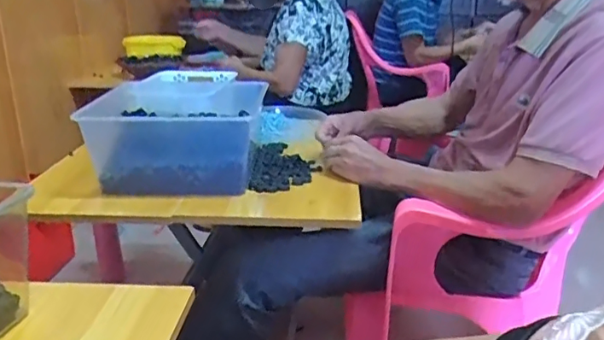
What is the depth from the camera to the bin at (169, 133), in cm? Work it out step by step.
Edges: (70, 117), (257, 117)
Real size across the view ≈ 35.6 cm
Size in the image = 257 − 70 = 187 px
Focal length ≈ 560 px
Distance from the camera = focal length × real size ÷ size in the image = 560 × 35.6 ÷ 187 = 106.6 cm
